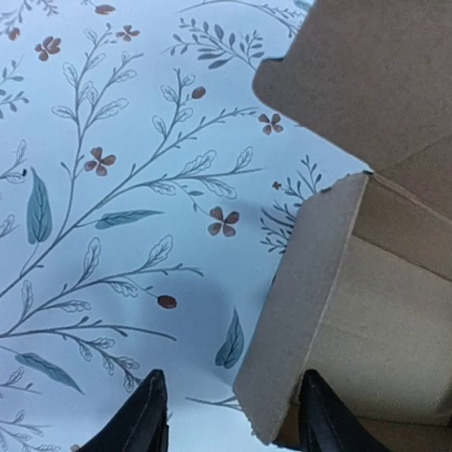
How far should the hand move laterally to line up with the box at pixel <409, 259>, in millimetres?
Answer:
right 90
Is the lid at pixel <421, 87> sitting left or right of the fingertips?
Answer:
right
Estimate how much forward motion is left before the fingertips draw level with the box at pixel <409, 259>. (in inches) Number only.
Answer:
2.5
